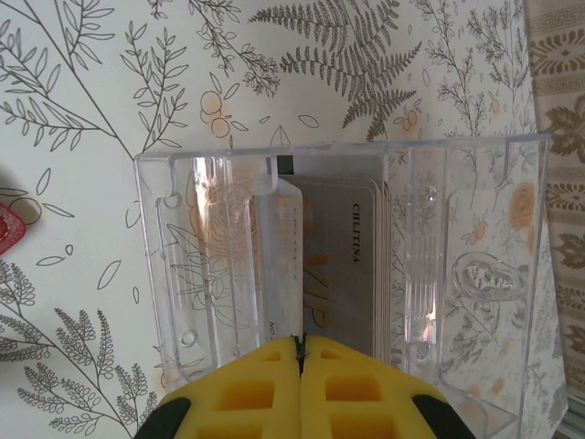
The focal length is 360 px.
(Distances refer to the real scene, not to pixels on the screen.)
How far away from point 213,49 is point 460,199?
19.8cm

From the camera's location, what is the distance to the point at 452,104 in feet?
0.77

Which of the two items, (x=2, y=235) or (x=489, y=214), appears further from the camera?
(x=489, y=214)

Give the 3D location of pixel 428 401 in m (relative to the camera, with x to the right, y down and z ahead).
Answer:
(0.023, 0.031, 0.061)

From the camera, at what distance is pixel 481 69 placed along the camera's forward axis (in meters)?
0.25

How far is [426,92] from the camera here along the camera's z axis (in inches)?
8.61

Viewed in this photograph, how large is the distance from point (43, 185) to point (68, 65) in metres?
0.04

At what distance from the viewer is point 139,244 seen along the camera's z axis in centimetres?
14.0

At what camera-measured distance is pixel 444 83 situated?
8.95 inches

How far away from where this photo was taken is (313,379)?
0.07m

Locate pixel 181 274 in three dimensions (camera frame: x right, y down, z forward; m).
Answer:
(-0.048, 0.024, 0.151)

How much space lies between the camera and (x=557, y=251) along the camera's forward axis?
0.40 m

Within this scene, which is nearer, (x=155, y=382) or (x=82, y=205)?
(x=82, y=205)

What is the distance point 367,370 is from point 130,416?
12.5 centimetres

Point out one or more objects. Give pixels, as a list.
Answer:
- credit cards [338, 265]
- clear tray [457, 274]

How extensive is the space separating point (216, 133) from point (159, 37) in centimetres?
4.0

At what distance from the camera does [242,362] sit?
0.08m

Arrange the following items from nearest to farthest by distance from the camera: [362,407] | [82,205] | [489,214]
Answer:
1. [362,407]
2. [82,205]
3. [489,214]
